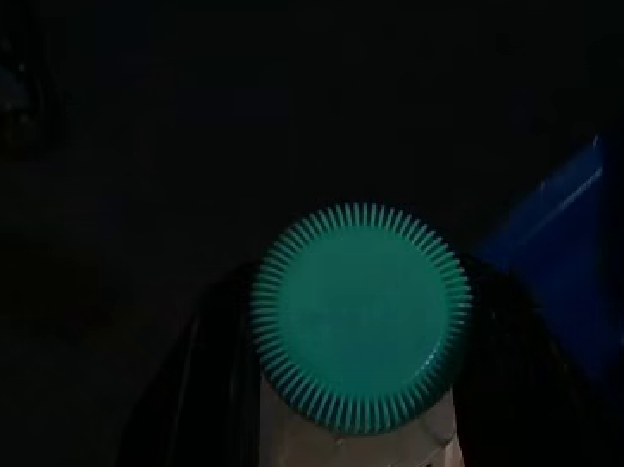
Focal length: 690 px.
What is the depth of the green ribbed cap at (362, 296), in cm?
8.8
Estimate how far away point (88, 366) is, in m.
0.617
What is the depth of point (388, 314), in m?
0.085
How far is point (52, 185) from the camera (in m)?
0.580
